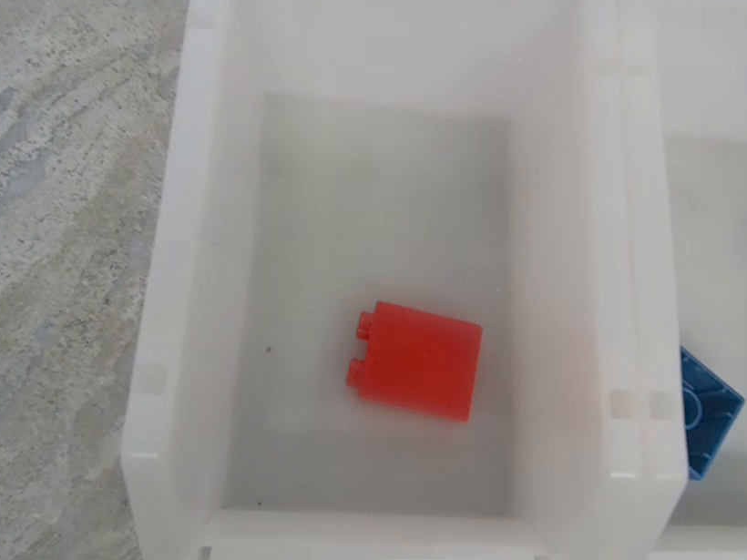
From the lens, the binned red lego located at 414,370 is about 21 centimetres away.
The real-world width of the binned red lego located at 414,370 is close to 4 centimetres.
